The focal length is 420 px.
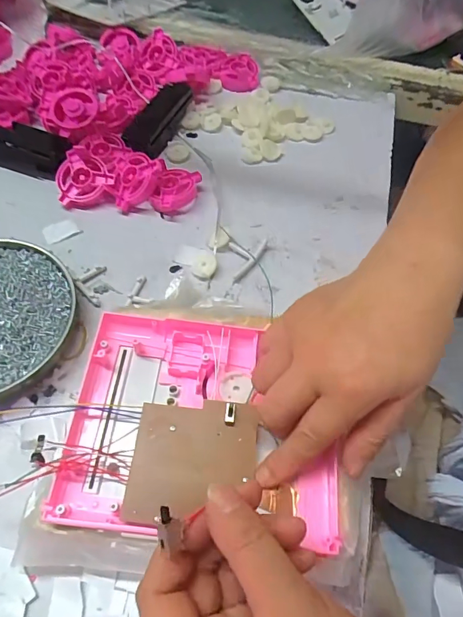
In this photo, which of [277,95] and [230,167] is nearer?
[230,167]

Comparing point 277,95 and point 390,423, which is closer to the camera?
point 390,423

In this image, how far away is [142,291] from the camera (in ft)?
1.205

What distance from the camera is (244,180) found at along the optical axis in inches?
16.99

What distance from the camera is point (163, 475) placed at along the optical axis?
25.2 cm

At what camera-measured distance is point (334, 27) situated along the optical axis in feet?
1.874

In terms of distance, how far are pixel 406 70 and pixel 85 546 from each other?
596 mm

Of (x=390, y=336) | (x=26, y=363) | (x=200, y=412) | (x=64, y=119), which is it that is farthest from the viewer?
(x=64, y=119)

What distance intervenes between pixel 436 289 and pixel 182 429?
0.559 ft

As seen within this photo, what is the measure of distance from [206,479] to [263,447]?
41 mm

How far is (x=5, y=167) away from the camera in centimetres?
42.5

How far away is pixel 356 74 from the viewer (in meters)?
0.516

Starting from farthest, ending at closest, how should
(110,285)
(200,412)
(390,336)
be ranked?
(110,285) → (200,412) → (390,336)

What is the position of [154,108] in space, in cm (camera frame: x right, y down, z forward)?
(-8.9, -22.9, 48.6)

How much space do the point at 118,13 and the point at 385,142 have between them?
36.5 centimetres

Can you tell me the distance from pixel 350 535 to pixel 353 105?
46.6 centimetres

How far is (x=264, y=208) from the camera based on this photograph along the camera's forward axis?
41.2cm

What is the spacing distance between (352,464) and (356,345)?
0.225ft

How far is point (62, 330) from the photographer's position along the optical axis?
32.1cm

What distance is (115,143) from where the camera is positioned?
42.9cm

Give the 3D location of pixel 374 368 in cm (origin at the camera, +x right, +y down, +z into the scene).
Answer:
(7.4, 3.1, 21.8)

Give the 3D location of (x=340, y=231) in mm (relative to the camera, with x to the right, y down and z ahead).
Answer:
(104, -74, 404)

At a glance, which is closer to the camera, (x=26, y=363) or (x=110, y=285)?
(x=26, y=363)
